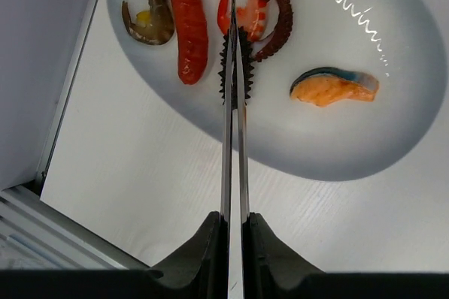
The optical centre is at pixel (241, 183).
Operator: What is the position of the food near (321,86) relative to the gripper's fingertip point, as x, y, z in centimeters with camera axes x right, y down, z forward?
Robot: [7.5, -10.8, 11.9]
